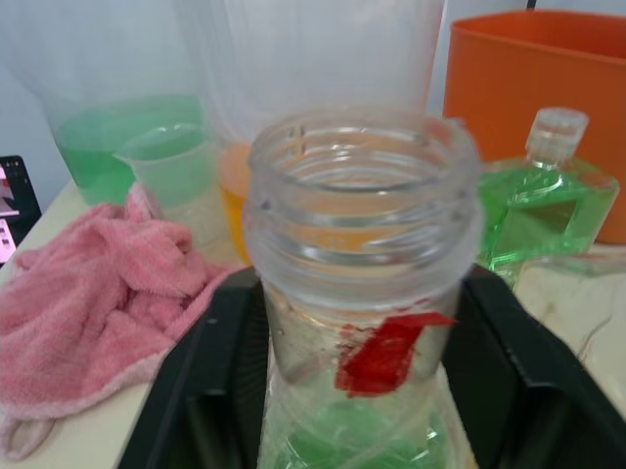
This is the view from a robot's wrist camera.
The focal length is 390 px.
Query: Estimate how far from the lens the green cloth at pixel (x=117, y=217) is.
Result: This photo doesn't show any green cloth.
Query: Where in the image can you see the pink cloth?
Result: (x=88, y=294)
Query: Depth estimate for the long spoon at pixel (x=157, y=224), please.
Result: No long spoon in view, so I can't say.
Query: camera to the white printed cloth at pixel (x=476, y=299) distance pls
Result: I can't see the white printed cloth here.
